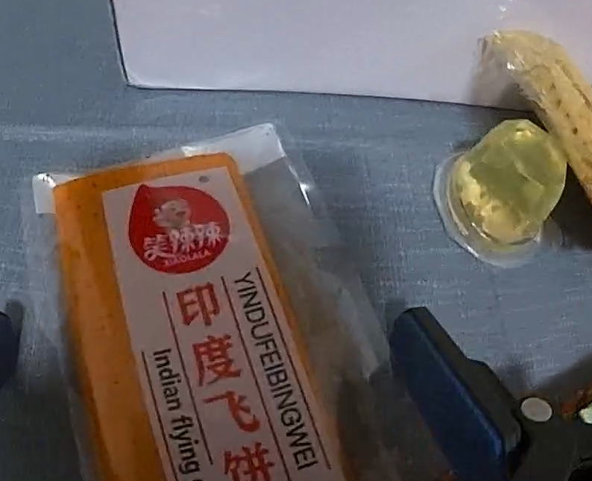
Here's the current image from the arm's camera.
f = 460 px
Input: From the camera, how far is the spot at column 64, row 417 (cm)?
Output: I'd say 10.1 cm.
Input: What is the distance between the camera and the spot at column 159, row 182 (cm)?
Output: Roughly 11.9 cm from the viewpoint.
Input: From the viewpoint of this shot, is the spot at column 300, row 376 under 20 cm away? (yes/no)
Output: Yes.
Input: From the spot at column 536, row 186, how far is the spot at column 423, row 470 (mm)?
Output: Somewhere around 85 mm.
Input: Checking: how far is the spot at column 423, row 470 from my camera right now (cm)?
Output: The depth is 11.0 cm.
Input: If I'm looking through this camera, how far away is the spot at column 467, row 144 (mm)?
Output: That's 166 mm.
